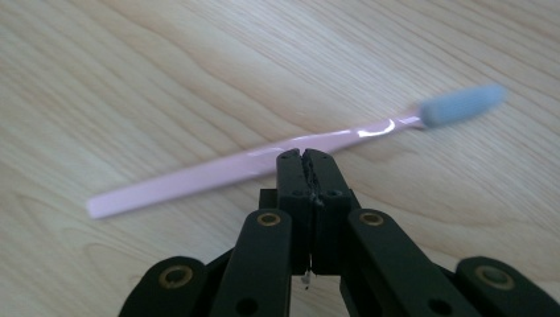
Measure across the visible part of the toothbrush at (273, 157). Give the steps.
True span ~ 19.9 cm
Edge pixels: (89, 209), (505, 93)
Apparent span = sqrt((505 - 89)**2 + (209 - 93)**2) = 432 px
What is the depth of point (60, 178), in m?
0.15
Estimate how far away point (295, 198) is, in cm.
7.4
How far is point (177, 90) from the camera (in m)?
0.14
